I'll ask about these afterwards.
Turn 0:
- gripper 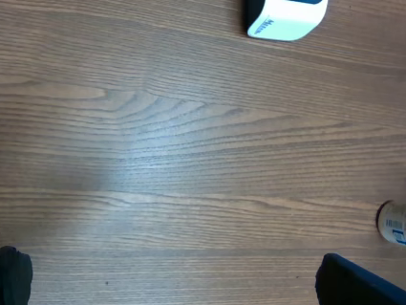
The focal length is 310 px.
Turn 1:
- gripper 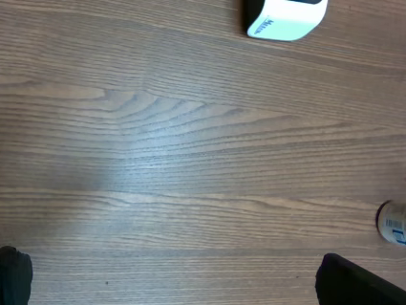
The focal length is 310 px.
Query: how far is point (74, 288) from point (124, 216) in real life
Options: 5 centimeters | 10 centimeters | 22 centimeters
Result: 10 centimeters
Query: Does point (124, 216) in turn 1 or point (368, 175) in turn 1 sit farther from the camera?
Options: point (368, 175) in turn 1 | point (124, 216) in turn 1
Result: point (368, 175) in turn 1
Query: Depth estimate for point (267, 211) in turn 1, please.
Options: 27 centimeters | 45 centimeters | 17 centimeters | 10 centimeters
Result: 45 centimeters
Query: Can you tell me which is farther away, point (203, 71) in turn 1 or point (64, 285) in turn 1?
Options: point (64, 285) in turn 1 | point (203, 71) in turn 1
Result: point (203, 71) in turn 1
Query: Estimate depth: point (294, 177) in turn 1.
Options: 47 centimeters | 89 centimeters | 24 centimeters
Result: 47 centimeters
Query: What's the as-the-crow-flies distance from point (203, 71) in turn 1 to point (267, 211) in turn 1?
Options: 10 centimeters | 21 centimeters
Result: 21 centimeters
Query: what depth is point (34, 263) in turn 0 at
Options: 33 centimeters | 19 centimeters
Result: 33 centimeters
